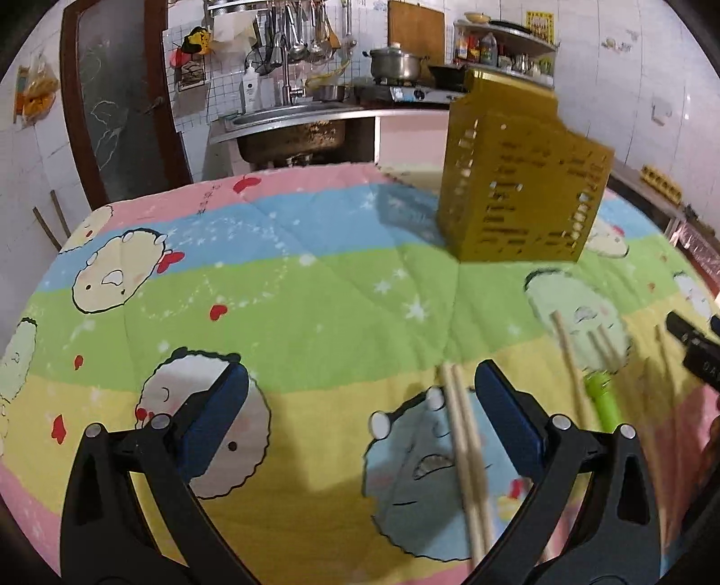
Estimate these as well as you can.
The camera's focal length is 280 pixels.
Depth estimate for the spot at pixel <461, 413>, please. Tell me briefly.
Roughly 13.1 centimetres from the viewpoint.
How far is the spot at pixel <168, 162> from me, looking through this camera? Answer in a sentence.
It's 108.8 centimetres away.
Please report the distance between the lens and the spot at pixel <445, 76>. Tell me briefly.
Estimated at 111.0 centimetres.
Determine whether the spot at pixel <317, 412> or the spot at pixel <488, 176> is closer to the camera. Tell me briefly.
Should be the spot at pixel <317, 412>.
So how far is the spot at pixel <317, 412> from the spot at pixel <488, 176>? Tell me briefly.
Around 19.1 centimetres.
